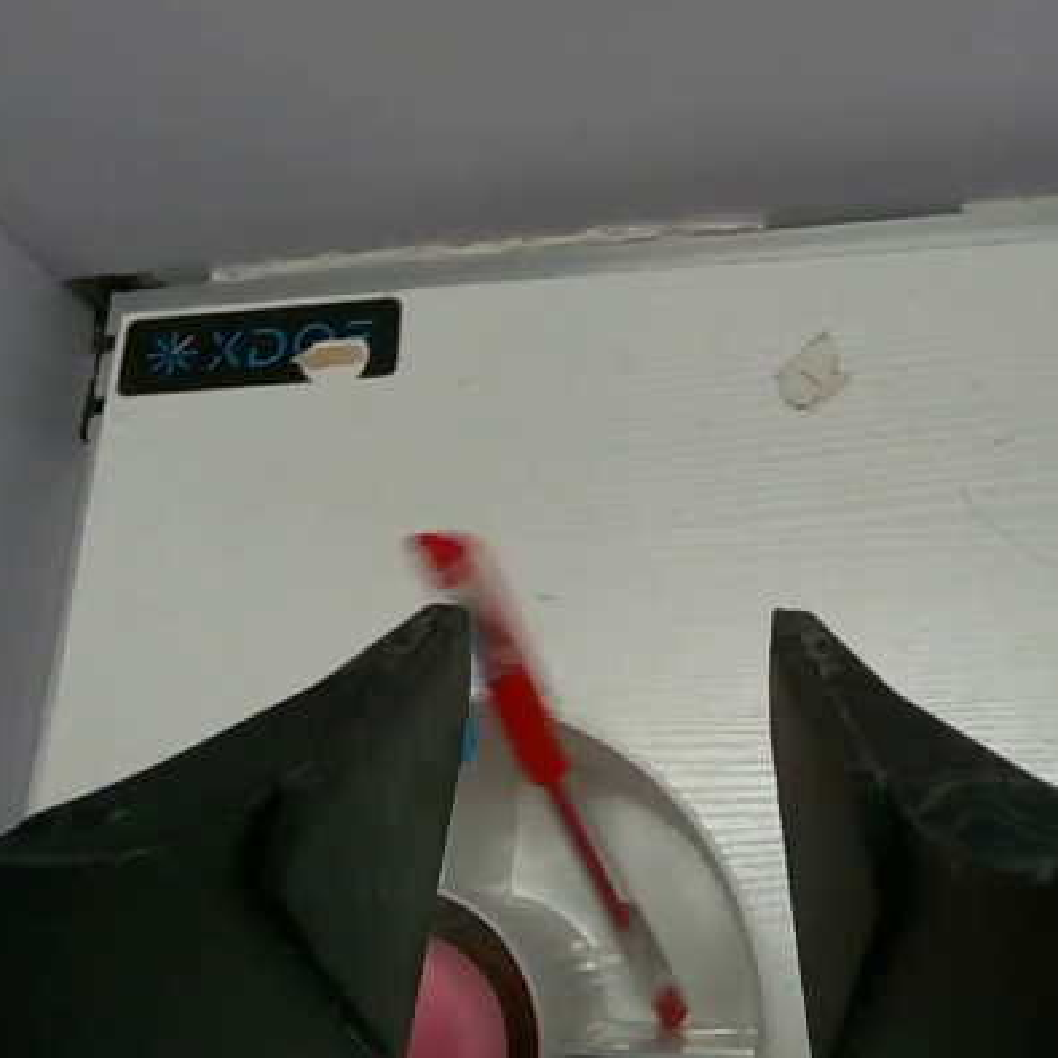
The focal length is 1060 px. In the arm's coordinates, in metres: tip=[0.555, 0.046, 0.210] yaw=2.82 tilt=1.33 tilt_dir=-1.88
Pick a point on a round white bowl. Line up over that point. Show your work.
Round white bowl: pixel (721, 874)
Going straight down, the gripper lands at: (678, 835)
Gap right in the image: about 0.013 m
Gap up in the image: about -0.011 m
Image right, in the arm's axes = (cos(yaw), sin(yaw)) = (cos(2.82), sin(2.82)) = (-0.949, 0.316)
Image up, in the arm's axes = (-sin(yaw), cos(yaw)) = (-0.316, -0.949)
Move = gap right * image right + gap up * image up = 0.013 * (-0.949, 0.316) + (-0.011) * (-0.316, -0.949) = (-0.009, 0.015) m
Target = tip + move = (0.555, 0.046) + (-0.009, 0.015) = (0.546, 0.061) m
Distance to move = sqrt((-0.009)^2 + 0.015^2) = 0.017 m
Already lined up (within 0.02 m)? 0.017 < 0.02, so yes
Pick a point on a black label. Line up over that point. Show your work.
Black label: pixel (258, 349)
Going straight down, the gripper lands at: (678, 835)
Gap right in the image: about -0.161 m
Gap up in the image: about 0.182 m
Image right, in the arm's axes = (cos(yaw), sin(yaw)) = (cos(2.82), sin(2.82)) = (-0.949, 0.316)
Image up, in the arm's axes = (-sin(yaw), cos(yaw)) = (-0.316, -0.949)
Move = gap right * image right + gap up * image up = -0.161 * (-0.949, 0.316) + 0.182 * (-0.316, -0.949) = (0.095, -0.224) m
Target = tip + move = (0.555, 0.046) + (0.095, -0.224) = (0.650, -0.178) m
Distance to move = sqrt(0.095^2 + (-0.224)^2) = 0.243 m
Already lined up (within 0.02 m)? 0.243 >= 0.02, so no
